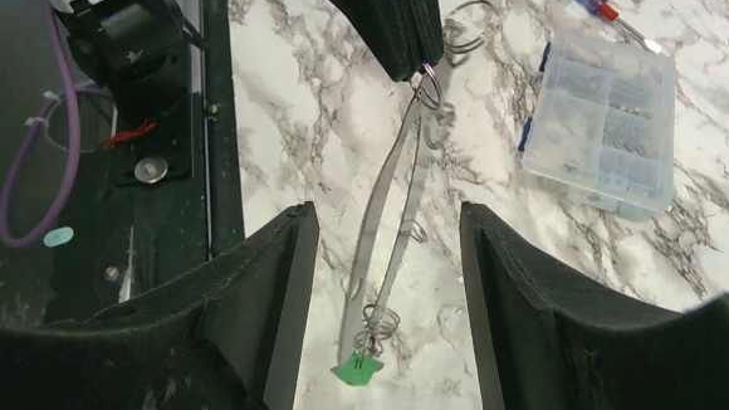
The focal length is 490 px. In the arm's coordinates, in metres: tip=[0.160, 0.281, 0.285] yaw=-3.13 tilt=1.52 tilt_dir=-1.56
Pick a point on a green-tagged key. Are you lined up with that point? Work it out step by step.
Green-tagged key: pixel (356, 372)
Spot straight below the gripper: (371, 399)
Gap right in the image: about -0.012 m
Gap up in the image: about 0.018 m
Image right, in the arm's axes = (cos(yaw), sin(yaw)) = (cos(-3.13), sin(-3.13)) = (-1.000, -0.012)
Image up, in the arm's axes = (-sin(yaw), cos(yaw)) = (0.012, -1.000)
Move = gap right * image right + gap up * image up = -0.012 * (-1.000, -0.012) + 0.018 * (0.012, -1.000) = (0.012, -0.018) m
Goal = tip + move = (0.160, 0.281) + (0.012, -0.018) = (0.172, 0.263) m
Length of the move = sqrt(0.012^2 + (-0.018)^2) = 0.022 m
Lined up (within 0.02 m)? 0.022 >= 0.02, so no
